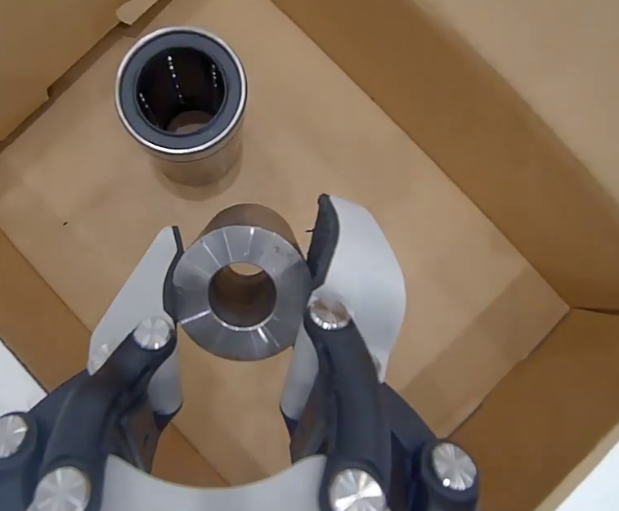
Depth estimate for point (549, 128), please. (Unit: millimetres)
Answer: About 154 millimetres
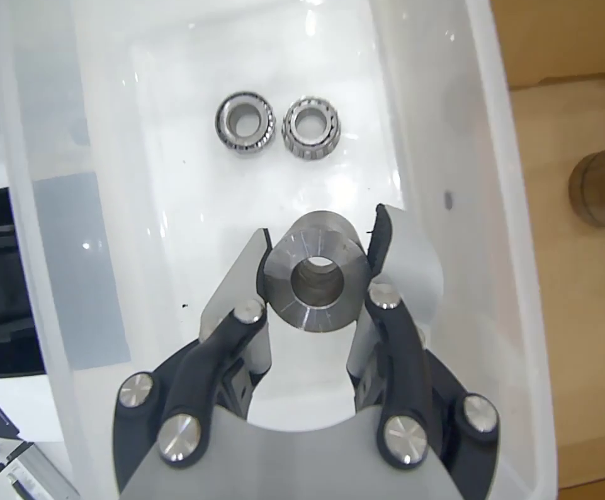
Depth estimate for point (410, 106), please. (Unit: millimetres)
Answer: About 167 millimetres
